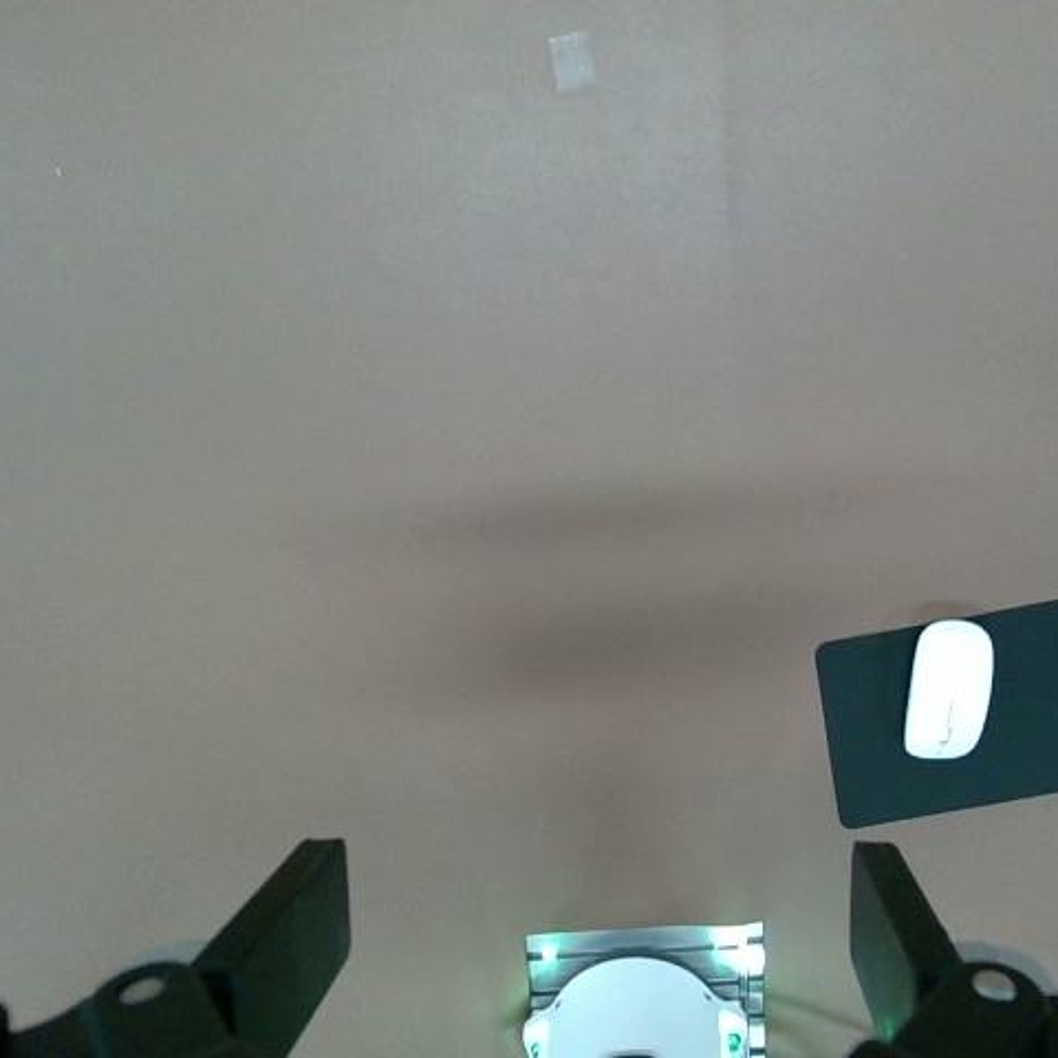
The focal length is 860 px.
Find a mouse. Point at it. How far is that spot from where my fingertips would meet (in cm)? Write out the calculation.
Where the fingertips would meet: at (601, 861), depth ≈ 16.4 cm
Mouse: at (953, 660), depth ≈ 61.5 cm
Ahead = object depth − fingertip depth = 61.5 − 16.4 = 45.1 cm
Right of the fingertips ≈ 22.5 cm
Down from the fingertips ≈ 2.5 cm
Straight-line distance = √(ahead² + right² + down²) = √(45.1² + 22.5² + 2.5²) = 50.5 cm
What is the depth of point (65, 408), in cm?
57.3
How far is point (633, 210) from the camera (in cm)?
54.2
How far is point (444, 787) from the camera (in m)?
0.656
